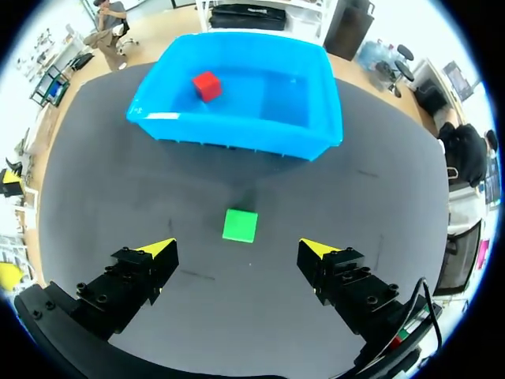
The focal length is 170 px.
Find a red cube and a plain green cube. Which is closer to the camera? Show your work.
Red cube: at (207, 84), depth ~ 18.9 cm
Plain green cube: at (239, 228), depth ~ 15.9 cm
Comparison: 15.9 < 18.9
Closer to the camera: plain green cube
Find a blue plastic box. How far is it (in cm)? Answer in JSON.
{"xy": [278, 106], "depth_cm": 21.4}
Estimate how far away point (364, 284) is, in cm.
5.0
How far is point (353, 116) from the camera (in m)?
0.215
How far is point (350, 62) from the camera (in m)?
1.145
